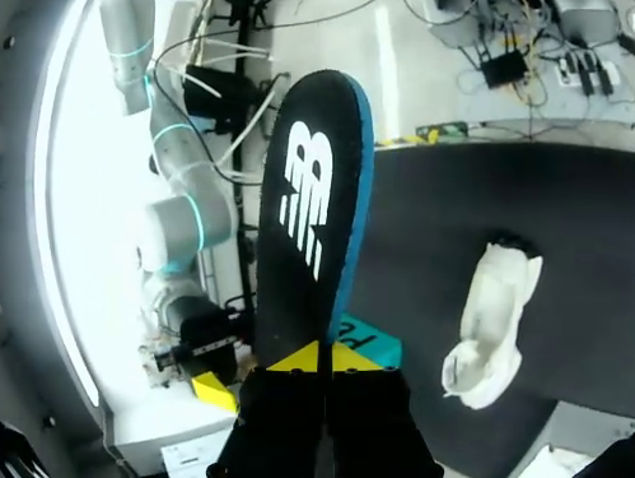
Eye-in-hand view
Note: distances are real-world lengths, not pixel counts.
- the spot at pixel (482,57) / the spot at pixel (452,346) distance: 106 cm
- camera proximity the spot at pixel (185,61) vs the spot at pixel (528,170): the spot at pixel (528,170)
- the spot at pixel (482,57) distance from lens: 74 cm
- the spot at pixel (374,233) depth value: 56 cm
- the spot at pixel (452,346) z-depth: 42 cm
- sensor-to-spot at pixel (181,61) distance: 237 cm
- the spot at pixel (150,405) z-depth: 267 cm
